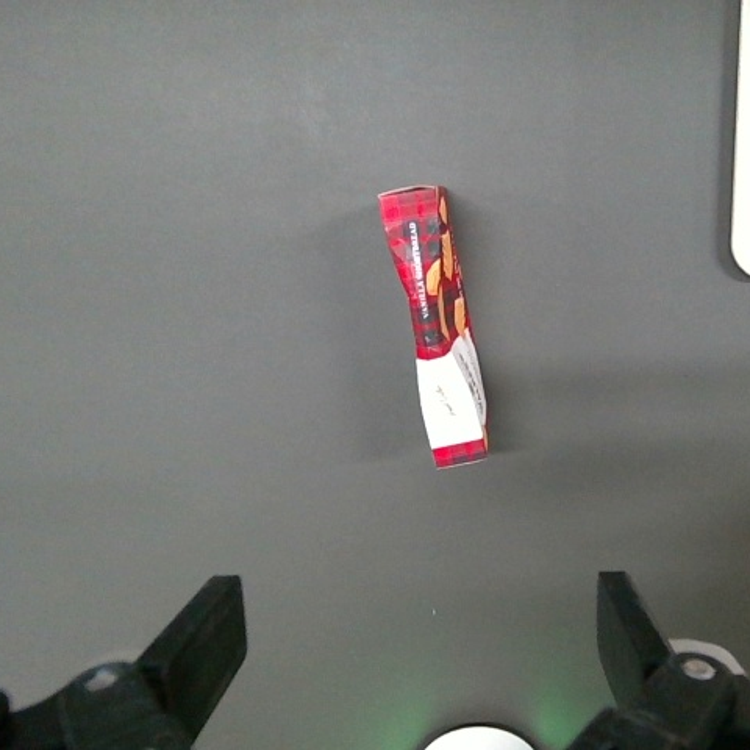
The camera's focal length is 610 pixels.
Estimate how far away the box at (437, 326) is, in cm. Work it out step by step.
Actual span: about 21.0 cm
Edge pixels: (410, 186), (464, 462)
Span in the image = sqrt((464 - 410)^2 + (462 - 186)^2) = 281 px
Depth = focal length * actual span / span in the image = 610 * 21.0 / 281 = 45.6 cm
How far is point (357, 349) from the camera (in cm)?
55.5
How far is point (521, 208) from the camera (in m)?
0.520
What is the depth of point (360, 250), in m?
0.530
